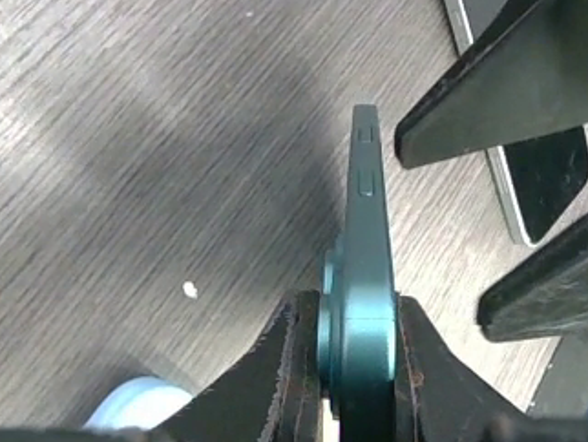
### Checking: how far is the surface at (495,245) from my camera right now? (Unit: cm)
30.6 cm.

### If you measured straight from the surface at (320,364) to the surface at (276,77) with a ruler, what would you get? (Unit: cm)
13.0 cm.

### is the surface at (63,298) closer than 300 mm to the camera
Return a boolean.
True

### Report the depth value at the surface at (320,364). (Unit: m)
0.109 m.

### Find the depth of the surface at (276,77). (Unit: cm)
22.0 cm.

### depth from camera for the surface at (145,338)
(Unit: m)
0.198 m.

